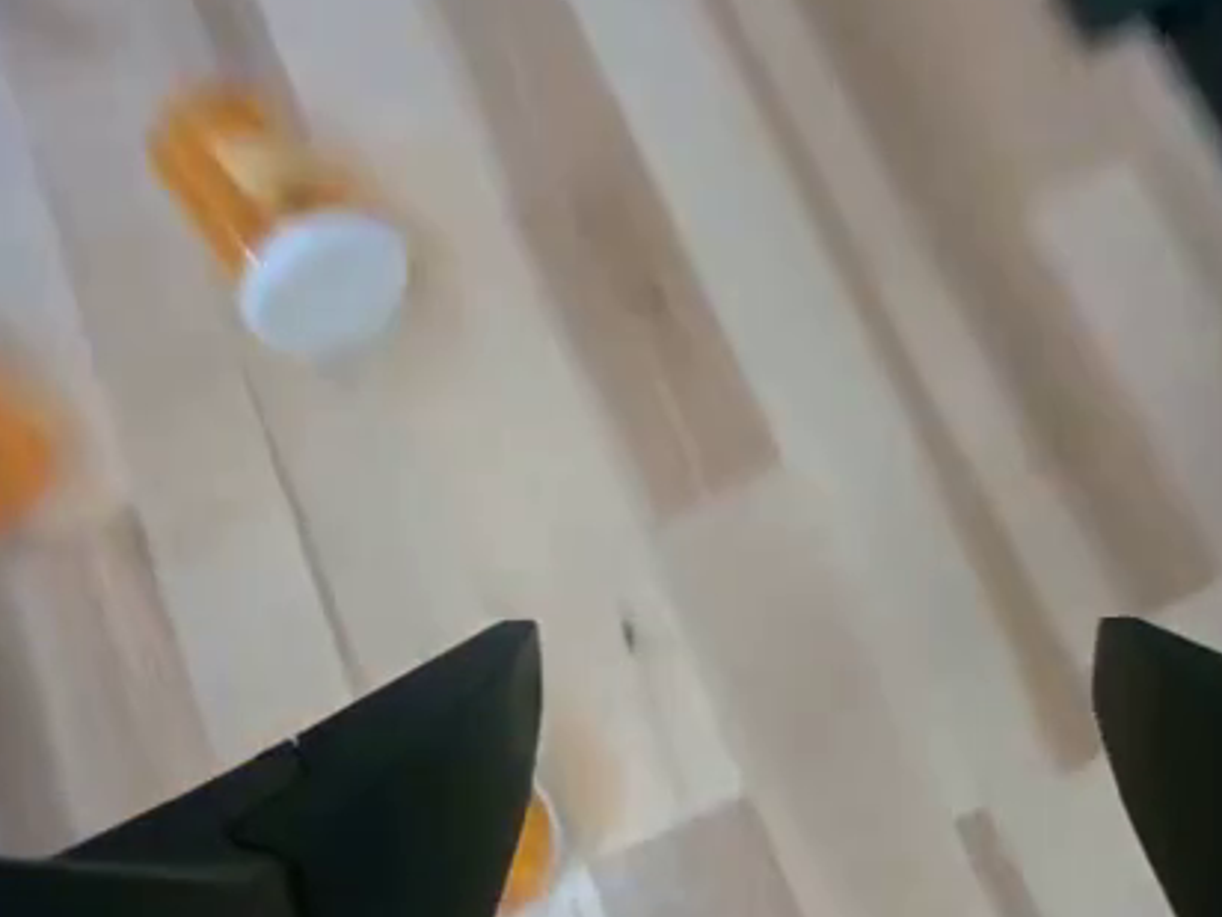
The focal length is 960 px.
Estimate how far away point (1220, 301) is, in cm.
26.2
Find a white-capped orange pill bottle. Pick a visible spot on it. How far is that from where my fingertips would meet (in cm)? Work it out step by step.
Where the fingertips would meet: at (834, 664), depth ≈ 11.0 cm
White-capped orange pill bottle: at (312, 253), depth ≈ 25.8 cm
Ahead = object depth − fingertip depth = 25.8 − 11.0 = 14.8 cm
Right of the fingertips ≈ -12.7 cm
Down from the fingertips ≈ -8.5 cm
Distance = √(ahead² + right² + down²) = √(14.8² + (-12.7)² + (-8.5)²) = 21.3 cm
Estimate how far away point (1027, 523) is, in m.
0.257
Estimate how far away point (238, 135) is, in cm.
26.5
